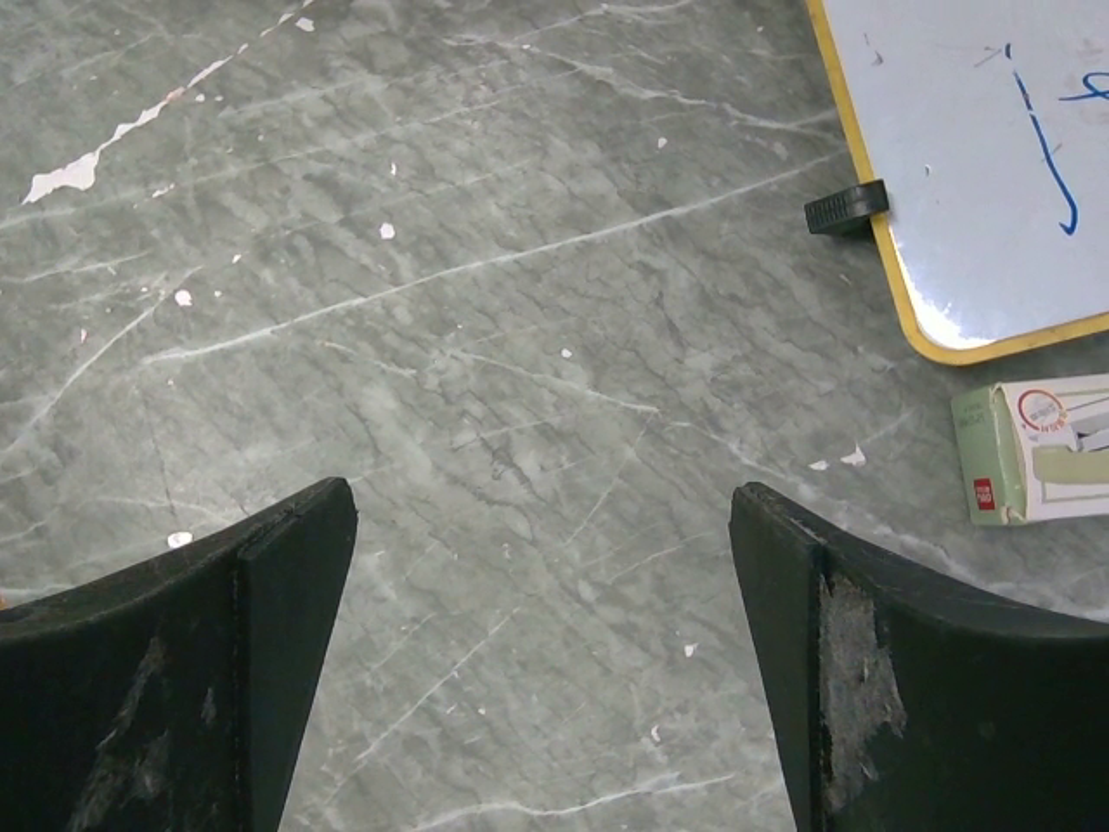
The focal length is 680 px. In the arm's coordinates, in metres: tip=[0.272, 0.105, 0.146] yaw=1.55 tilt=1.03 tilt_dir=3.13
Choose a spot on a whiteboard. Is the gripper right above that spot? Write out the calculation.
Whiteboard: pixel (979, 96)
Spot straight below the gripper: (563, 501)
Offset right in the image ≈ 0.161 m
Offset up in the image ≈ 0.154 m
Image right, in the arm's axes = (cos(yaw), sin(yaw)) = (cos(1.55), sin(1.55)) = (0.021, 1.000)
Image up, in the arm's axes = (-sin(yaw), cos(yaw)) = (-1.000, 0.021)
Move = offset right × image right + offset up × image up = 0.161 × (0.021, 1.000) + 0.154 × (-1.000, 0.021) = (-0.151, 0.164) m
Target = tip + move = (0.272, 0.105) + (-0.151, 0.164) = (0.121, 0.269) m
Length of the move = √((-0.151)² + 0.164²) = 0.223 m
Lined up (within 0.02 m)? 0.223 ≥ 0.02, so no
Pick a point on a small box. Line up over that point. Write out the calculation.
Small box: pixel (1033, 437)
Spot straight below the gripper: (563, 501)
Offset right in the image ≈ 0.178 m
Offset up in the image ≈ 0.023 m
Image right, in the arm's axes = (cos(yaw), sin(yaw)) = (cos(1.55), sin(1.55)) = (0.021, 1.000)
Image up, in the arm's axes = (-sin(yaw), cos(yaw)) = (-1.000, 0.021)
Move = offset right × image right + offset up × image up = 0.178 × (0.021, 1.000) + 0.023 × (-1.000, 0.021) = (-0.019, 0.178) m
Target = tip + move = (0.272, 0.105) + (-0.019, 0.178) = (0.253, 0.283) m
Length of the move = √((-0.019)² + 0.178²) = 0.179 m
Already lined up (within 0.02 m)? 0.179 ≥ 0.02, so no
